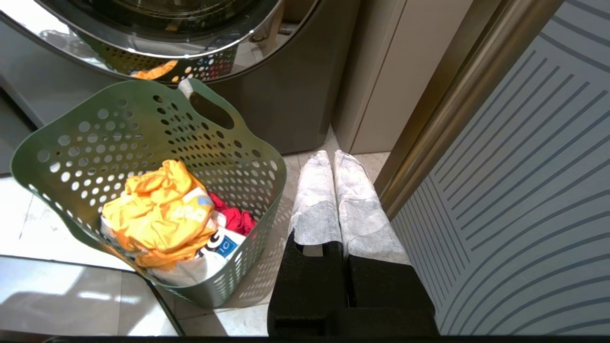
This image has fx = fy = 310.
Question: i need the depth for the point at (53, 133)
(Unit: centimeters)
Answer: 50.9 cm

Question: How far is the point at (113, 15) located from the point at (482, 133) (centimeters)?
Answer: 59.3 cm

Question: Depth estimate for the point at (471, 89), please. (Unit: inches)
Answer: 10.8 in

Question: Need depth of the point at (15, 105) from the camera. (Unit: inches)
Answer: 26.0 in

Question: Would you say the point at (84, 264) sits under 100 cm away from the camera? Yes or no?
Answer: Yes

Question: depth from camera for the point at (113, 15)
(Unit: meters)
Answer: 0.521 m

